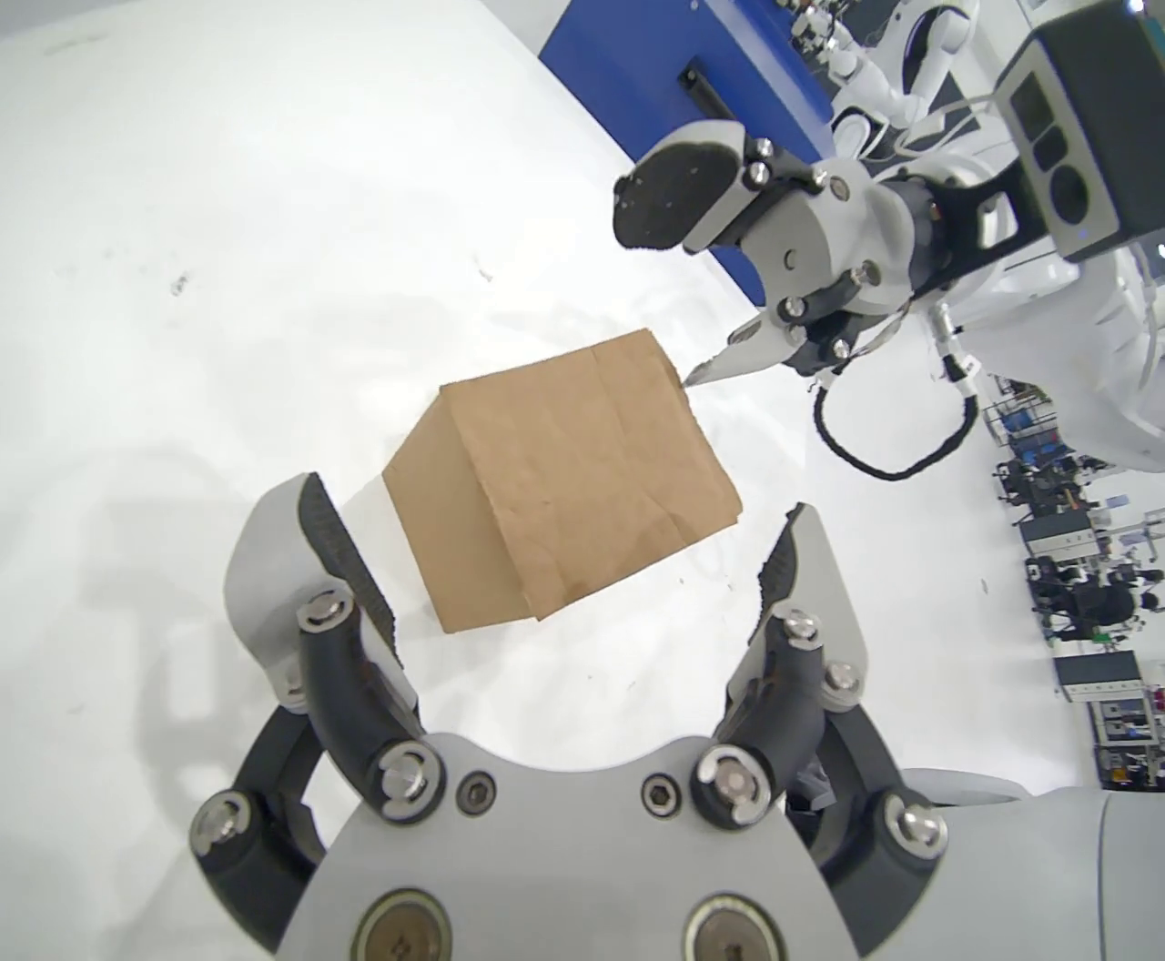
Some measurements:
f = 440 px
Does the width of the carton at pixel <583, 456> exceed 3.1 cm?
Yes
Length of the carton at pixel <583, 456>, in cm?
12.9 cm
